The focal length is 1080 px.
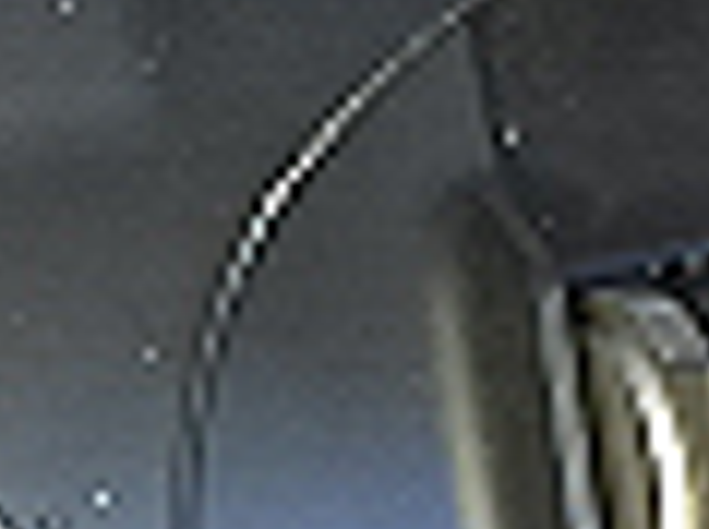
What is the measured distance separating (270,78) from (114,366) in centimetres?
12.7

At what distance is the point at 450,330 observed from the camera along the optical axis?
16.53 inches

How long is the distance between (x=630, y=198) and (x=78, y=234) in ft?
0.78

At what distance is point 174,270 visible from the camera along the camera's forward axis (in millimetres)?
412

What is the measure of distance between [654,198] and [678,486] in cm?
18.3

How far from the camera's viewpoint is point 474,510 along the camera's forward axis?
402 millimetres

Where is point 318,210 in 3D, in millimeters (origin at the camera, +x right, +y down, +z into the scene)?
(-13, -21, 426)

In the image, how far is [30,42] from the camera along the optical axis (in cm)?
42.1

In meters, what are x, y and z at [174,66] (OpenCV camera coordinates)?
(-0.069, -0.078, 0.429)

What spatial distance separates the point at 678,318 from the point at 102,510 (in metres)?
0.21

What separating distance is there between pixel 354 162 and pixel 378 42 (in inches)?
2.13

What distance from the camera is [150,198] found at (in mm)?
417

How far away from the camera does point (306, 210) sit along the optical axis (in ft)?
1.40

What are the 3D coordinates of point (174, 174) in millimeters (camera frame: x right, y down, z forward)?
(-67, -35, 420)

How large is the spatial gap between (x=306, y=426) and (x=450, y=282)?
79 mm

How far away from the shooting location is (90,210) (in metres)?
0.41

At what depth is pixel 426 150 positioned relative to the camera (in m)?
0.44

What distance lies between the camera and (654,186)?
0.48m
